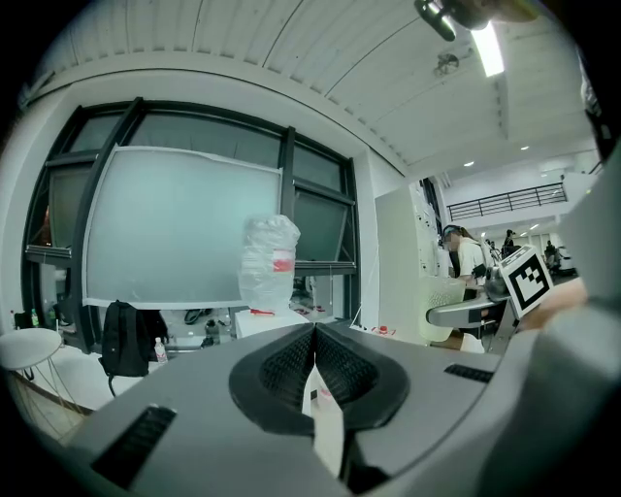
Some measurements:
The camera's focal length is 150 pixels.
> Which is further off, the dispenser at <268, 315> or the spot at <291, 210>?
spot at <291, 210>
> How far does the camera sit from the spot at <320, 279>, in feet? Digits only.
6.7
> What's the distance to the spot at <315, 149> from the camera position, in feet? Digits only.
5.4
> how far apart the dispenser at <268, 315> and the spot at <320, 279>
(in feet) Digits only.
4.8
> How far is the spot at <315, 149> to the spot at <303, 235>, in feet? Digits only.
3.8
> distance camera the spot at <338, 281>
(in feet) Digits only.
6.3
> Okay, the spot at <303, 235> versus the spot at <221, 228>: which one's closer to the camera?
spot at <221, 228>
